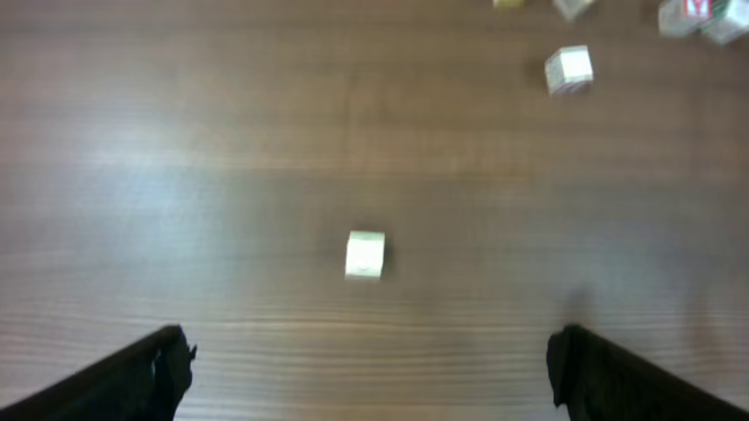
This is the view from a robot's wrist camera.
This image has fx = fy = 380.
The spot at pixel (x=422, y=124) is 0.0cm above the tabletop.
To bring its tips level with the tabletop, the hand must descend 26.0cm.
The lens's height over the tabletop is 35.9cm.
